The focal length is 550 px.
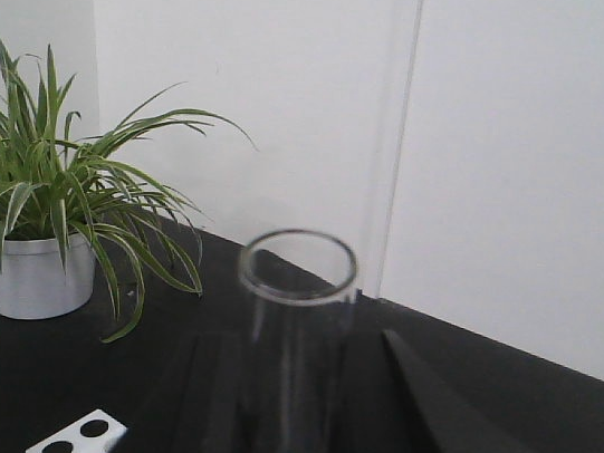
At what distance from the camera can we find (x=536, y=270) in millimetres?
773

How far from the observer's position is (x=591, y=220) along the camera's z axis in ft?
2.359

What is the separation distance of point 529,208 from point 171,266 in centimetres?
57.8

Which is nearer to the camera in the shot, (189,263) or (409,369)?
(409,369)

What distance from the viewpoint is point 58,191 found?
0.705m

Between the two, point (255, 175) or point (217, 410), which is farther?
point (255, 175)

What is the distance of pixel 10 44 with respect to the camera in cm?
103.7

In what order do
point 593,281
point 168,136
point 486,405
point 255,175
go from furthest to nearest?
point 168,136
point 255,175
point 593,281
point 486,405

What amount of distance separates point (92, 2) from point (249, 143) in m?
0.497

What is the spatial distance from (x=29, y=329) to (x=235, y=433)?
0.764 metres

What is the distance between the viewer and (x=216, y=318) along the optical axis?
2.673ft

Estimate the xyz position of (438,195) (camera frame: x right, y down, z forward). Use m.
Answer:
(0.202, -0.046, 0.826)

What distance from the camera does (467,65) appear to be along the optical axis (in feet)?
2.484

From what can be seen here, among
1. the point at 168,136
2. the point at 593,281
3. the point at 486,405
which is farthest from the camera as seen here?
the point at 168,136

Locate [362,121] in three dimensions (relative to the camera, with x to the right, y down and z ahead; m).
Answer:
(0.094, -0.165, 0.864)

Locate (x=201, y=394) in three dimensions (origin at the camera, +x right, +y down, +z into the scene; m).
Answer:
(-0.017, 0.028, 0.091)

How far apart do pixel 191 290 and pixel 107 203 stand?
19.5cm

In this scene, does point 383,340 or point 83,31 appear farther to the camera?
point 83,31

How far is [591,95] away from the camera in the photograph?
68.5 cm

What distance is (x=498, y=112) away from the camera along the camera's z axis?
0.749 meters

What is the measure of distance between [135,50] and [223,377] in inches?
44.90

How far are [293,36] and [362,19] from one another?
127 millimetres

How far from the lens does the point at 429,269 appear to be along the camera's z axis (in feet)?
2.834
